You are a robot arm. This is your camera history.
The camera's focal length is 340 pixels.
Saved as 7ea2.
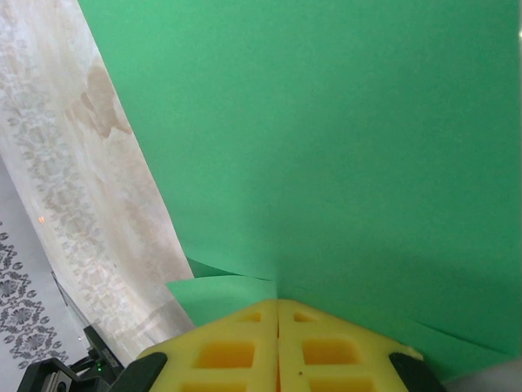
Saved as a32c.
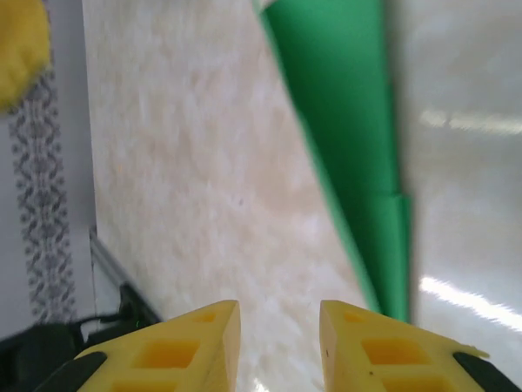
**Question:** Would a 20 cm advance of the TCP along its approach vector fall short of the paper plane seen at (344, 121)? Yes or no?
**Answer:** No

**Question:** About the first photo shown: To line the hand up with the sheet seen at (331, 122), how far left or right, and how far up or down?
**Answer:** 0.8 cm right; 5.6 cm up

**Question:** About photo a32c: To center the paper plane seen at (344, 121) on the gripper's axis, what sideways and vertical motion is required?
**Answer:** 3.1 cm right; 3.0 cm up

